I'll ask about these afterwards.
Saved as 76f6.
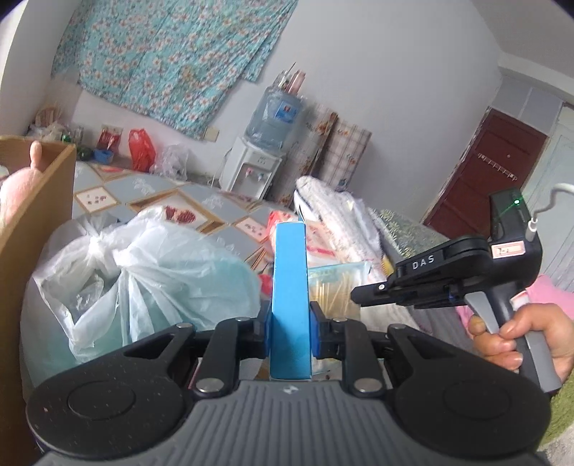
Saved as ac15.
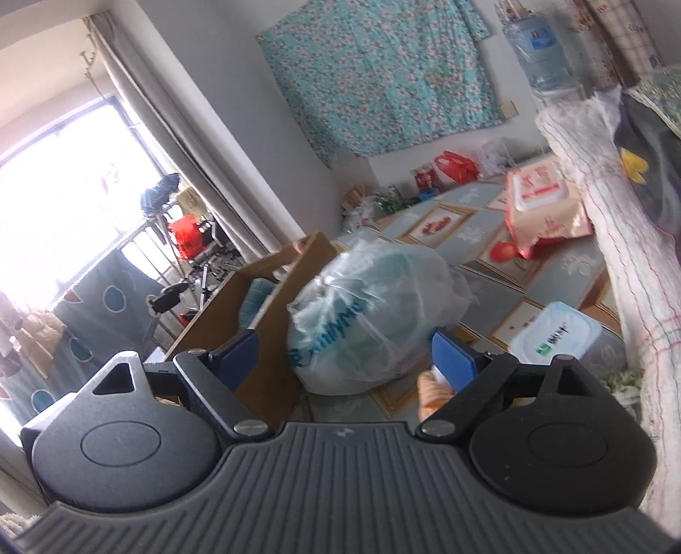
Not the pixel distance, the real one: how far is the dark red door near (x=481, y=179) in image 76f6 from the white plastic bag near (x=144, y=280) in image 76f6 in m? ~2.848 m
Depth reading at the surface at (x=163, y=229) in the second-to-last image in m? ~0.191 m
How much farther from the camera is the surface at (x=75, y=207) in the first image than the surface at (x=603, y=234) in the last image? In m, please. 0.061 m
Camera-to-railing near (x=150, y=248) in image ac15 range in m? ~2.461 m
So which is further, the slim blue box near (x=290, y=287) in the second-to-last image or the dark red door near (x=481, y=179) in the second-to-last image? the dark red door
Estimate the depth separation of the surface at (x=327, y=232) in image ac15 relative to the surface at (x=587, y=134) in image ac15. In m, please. ~1.640 m
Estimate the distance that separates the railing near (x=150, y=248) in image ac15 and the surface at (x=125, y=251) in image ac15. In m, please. ~0.254 m
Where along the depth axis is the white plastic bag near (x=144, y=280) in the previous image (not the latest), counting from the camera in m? ~0.158 m
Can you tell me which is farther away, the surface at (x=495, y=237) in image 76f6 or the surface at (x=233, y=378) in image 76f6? the surface at (x=495, y=237) in image 76f6
